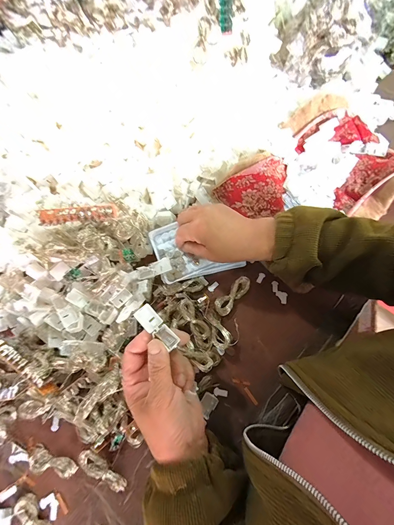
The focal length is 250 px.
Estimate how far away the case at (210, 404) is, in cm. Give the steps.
Opposite edges: (216, 396), (203, 417)
Actual size ~ 3.0 cm
Size in pixels = sqrt((216 - 203)**2 + (417 - 396)**2) = 25 px
Distance from the camera = focal length * actual size / size in pixels = 250 * 3.0 / 25 = 30.0 cm
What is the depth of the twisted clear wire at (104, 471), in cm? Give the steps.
Opposite edges: (79, 453), (123, 491)
Actual size ~ 6.6 cm
Size in pixels = sqrt((123 - 79)**2 + (491 - 453)**2) = 58 px
Distance from the camera = focal length * actual size / size in pixels = 250 * 6.6 / 58 = 28.4 cm
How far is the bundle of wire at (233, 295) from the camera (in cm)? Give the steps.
Opposite edges: (247, 277), (217, 313)
Actual size ~ 6.8 cm
Size in pixels = sqrt((247 - 217)**2 + (313 - 277)**2) = 47 px
Distance from the camera = focal length * actual size / size in pixels = 250 * 6.8 / 47 = 36.2 cm
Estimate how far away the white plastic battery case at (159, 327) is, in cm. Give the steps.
Opposite edges: (139, 308), (175, 348)
Actual size ~ 5.8 cm
Size in pixels = sqrt((175 - 139)**2 + (348 - 308)**2) = 54 px
Distance from the camera = focal length * actual size / size in pixels = 250 * 5.8 / 54 = 26.9 cm
